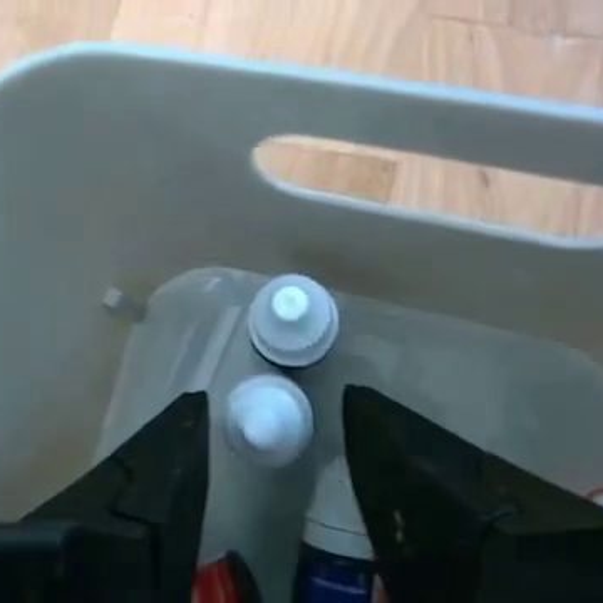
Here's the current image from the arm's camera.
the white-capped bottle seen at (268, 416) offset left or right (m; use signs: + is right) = -0.001
